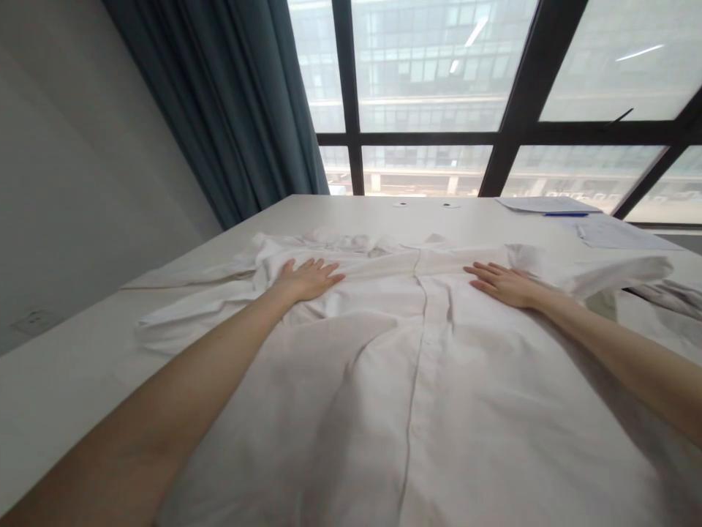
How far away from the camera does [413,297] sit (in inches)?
14.24

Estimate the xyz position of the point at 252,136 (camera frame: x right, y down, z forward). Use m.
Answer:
(-0.453, -0.794, 1.152)

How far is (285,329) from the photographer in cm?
31.5

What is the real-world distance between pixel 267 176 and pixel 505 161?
1265 mm

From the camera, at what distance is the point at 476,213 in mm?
728

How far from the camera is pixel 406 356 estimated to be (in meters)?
0.274

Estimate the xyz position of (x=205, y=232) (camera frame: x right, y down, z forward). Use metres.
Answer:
(-0.850, -0.243, 1.502)

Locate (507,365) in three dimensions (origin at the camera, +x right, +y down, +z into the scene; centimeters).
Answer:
(18.7, 16.3, 24.9)

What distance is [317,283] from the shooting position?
0.398m

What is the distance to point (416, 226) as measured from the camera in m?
0.640

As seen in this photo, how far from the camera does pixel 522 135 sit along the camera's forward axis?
101.7 centimetres

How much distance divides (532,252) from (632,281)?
15.8 cm

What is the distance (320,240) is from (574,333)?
54.3 cm

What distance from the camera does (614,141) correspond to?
1007 millimetres

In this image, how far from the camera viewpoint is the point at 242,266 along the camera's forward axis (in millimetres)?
506

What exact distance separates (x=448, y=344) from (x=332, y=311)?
17.0cm

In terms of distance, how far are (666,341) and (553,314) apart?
14.3cm
